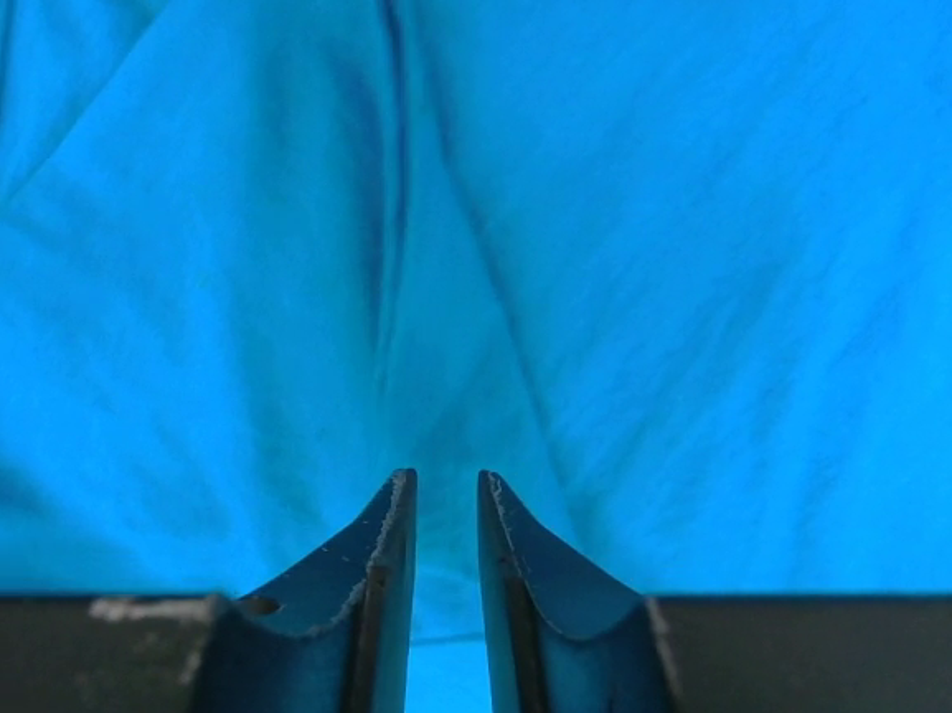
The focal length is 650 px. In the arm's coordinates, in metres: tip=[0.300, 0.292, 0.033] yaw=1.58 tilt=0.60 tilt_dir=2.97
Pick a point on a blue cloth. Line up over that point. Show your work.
Blue cloth: at (627, 256)
Where the gripper would land: (437, 461)
Error right in the image ≈ 0.047 m
Error up in the image ≈ 0.051 m
Image right, in the arm's axes = (cos(yaw), sin(yaw)) = (cos(1.58), sin(1.58)) = (-0.009, 1.000)
Image up, in the arm's axes = (-sin(yaw), cos(yaw)) = (-1.000, -0.009)
Move = error right · image right + error up · image up = 0.047 · (-0.009, 1.000) + 0.051 · (-1.000, -0.009) = (-0.051, 0.047) m
Target = tip + move = (0.300, 0.292) + (-0.051, 0.047) = (0.249, 0.339) m
Length of the move = √((-0.051)² + 0.047²) = 0.069 m
Lined up before moving (within 0.02 m)? 0.069 ≥ 0.02, so no
